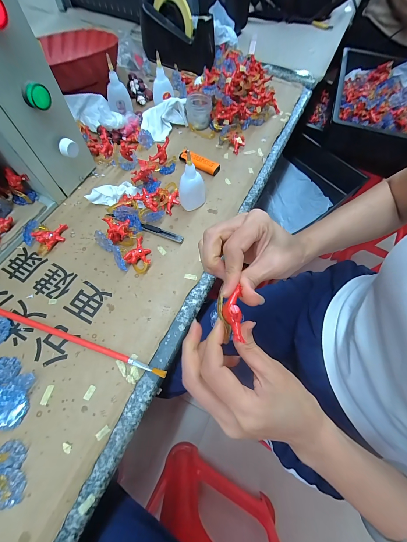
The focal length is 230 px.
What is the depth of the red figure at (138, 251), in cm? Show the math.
Opposite edges: (137, 238), (137, 262)
Actual size ~ 3.8 cm
Size in pixels = 262 - 238 = 24 px
Distance from the camera = focal length * actual size / size in pixels = 230 * 3.8 / 24 = 36.4 cm
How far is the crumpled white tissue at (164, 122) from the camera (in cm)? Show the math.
Opposite edges: (141, 123), (187, 123)
Actual size ~ 9.6 cm
Size in pixels = 187 - 141 = 46 px
Distance from the camera = focal length * actual size / size in pixels = 230 * 9.6 / 46 = 48.0 cm
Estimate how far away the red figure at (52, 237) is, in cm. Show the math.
Opposite edges: (38, 243), (67, 225)
Actual size ~ 5.3 cm
Size in pixels = sqrt((67 - 38)**2 + (243 - 225)**2) = 34 px
Distance from the camera = focal length * actual size / size in pixels = 230 * 5.3 / 34 = 35.9 cm
